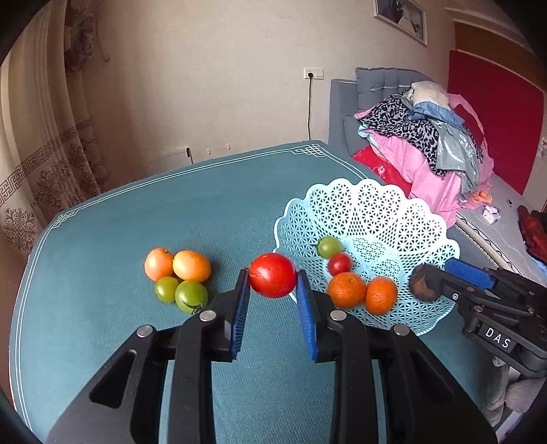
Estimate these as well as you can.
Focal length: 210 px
The large red tomato at pixel (272, 279) or point (280, 231): which one is nearer the camera? Format: JSON

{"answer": "large red tomato at pixel (272, 279)"}

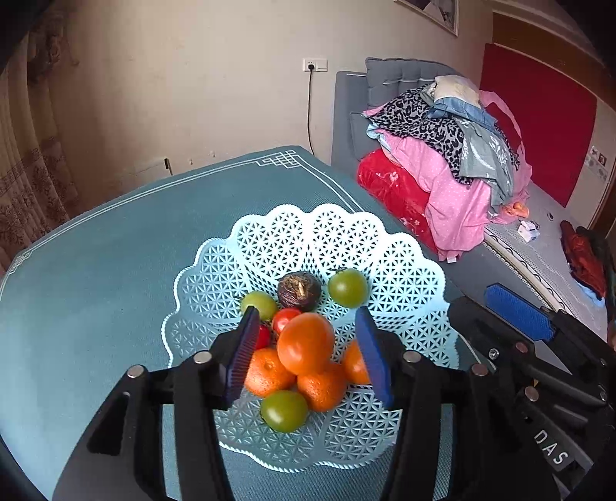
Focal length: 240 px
The dark purple fruit at pixel (299, 291) or the orange tomato at pixel (306, 343): which one is nearer the camera? Format: JSON

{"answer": "orange tomato"}

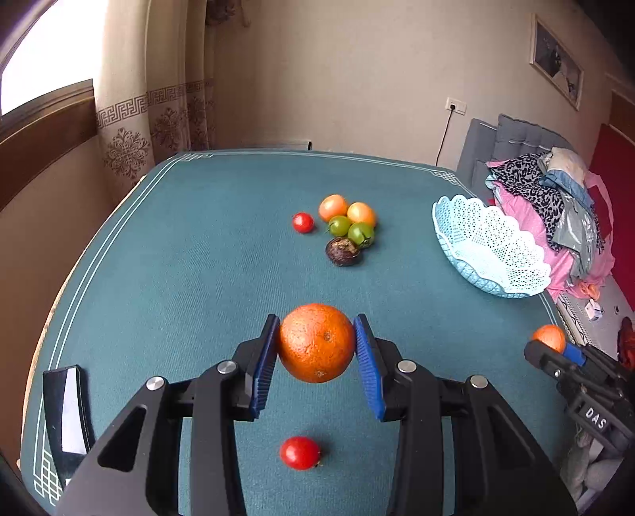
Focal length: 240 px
The teal table at pixel (179, 278) or the red cherry tomato at pixel (303, 221): which one is nearer the camera? Format: JSON

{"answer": "teal table"}

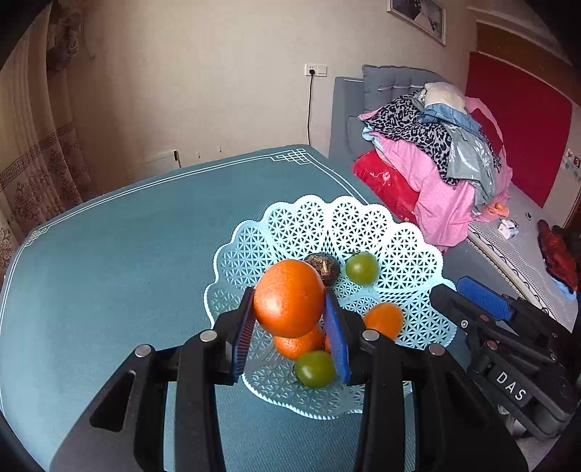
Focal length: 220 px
The teal tablecloth at pixel (127, 254) or the basket at pixel (417, 261): which one is nearer the camera? Format: JSON

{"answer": "basket"}

